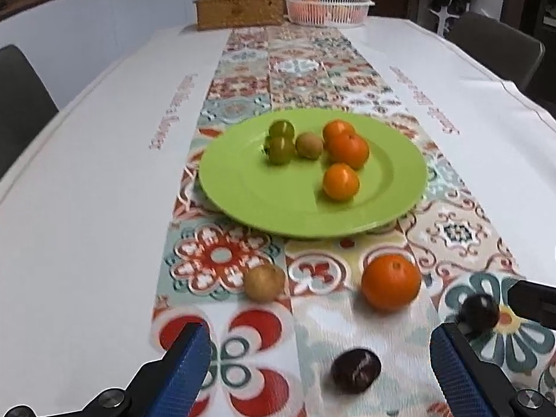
[INFO] the kiwi near (265,282) physical width: 3.0 centimeters.
[INFO] 3D dist the green plate near (266,199) to the wicker box near (240,9): 83.4 centimeters.
[INFO] depth order the pink basket near (329,9) vs the green plate near (266,199) - farther: The pink basket.
